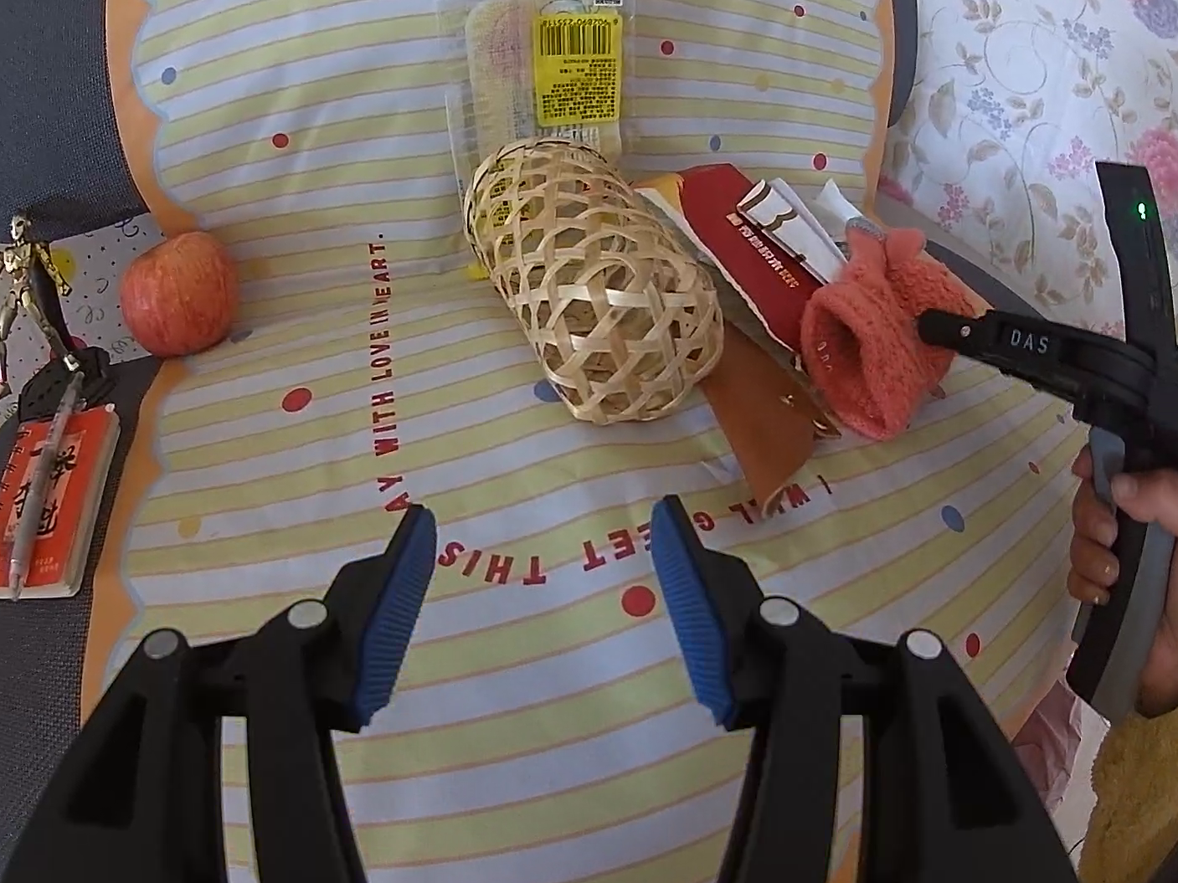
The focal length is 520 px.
how wide is the woven bamboo tube at (615, 311), more than 10 cm?
Answer: No.
The woven bamboo tube at (615, 311) or the pink knitted cloth at (866, 360), which one's closer?
Answer: Looks like the woven bamboo tube.
